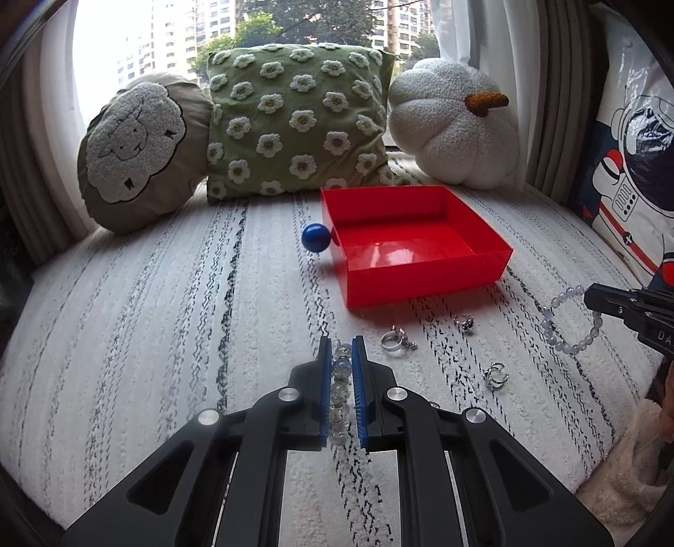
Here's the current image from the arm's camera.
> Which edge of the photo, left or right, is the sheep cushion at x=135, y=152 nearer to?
left
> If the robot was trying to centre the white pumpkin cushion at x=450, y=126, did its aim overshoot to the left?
yes
